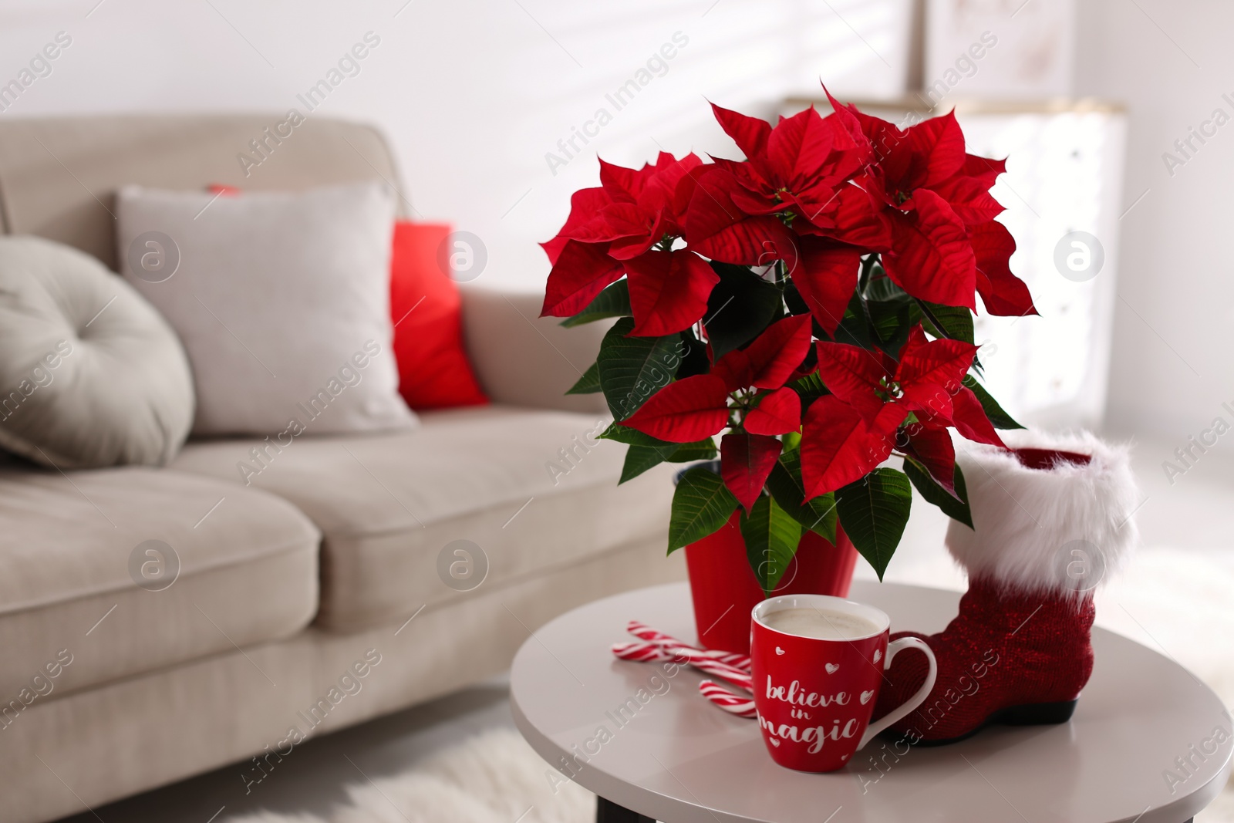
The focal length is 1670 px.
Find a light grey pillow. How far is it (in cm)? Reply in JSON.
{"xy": [274, 304], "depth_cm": 210.9}
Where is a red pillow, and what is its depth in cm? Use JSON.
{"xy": [423, 320], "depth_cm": 236.6}
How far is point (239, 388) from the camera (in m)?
2.078
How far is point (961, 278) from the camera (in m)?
1.189
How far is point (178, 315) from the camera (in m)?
2.073
